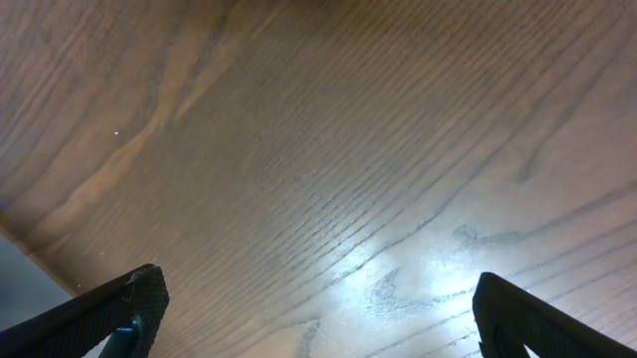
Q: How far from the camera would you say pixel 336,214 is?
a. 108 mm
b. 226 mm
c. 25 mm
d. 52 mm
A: b
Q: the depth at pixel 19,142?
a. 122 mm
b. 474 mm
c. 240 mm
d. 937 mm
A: c
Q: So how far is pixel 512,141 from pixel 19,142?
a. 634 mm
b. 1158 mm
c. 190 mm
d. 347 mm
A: d
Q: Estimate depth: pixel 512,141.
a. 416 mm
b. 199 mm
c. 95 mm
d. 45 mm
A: b
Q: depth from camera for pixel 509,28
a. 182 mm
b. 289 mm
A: a
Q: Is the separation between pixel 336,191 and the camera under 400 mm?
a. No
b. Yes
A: b
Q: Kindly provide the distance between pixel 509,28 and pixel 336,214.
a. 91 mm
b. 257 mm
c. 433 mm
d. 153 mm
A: d
